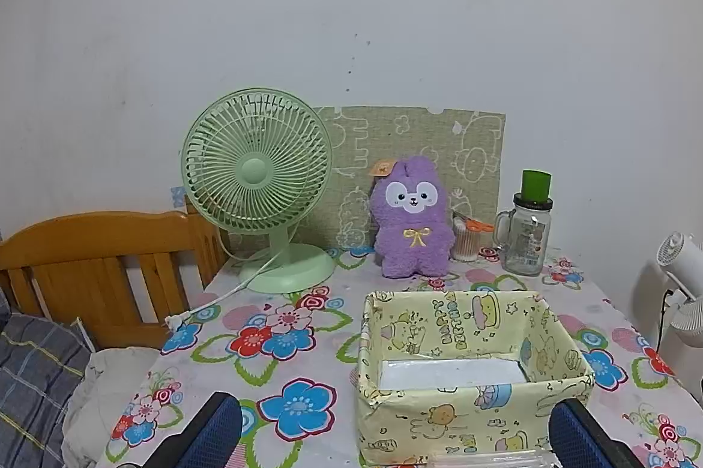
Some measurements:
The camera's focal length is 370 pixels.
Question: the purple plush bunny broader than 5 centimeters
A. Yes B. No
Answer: A. Yes

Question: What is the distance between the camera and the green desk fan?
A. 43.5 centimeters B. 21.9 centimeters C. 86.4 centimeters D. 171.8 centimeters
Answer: A. 43.5 centimeters

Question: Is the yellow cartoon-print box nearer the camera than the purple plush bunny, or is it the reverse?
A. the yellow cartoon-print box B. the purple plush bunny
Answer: A. the yellow cartoon-print box

